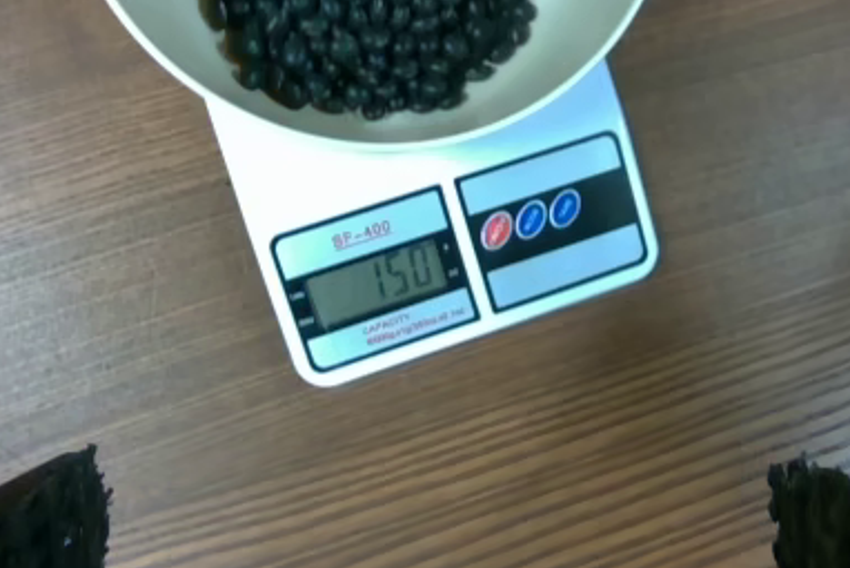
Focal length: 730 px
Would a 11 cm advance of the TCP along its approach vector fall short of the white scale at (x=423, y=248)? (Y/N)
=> Y.
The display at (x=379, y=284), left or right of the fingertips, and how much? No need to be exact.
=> 3 cm to the left.
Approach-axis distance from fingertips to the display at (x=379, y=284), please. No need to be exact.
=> 17 cm.
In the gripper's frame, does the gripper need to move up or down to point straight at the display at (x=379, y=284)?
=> Down.
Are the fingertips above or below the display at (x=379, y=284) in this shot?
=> Below.
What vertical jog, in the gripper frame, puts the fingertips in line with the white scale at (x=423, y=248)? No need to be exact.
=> 5 cm down.
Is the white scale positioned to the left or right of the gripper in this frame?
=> Left.
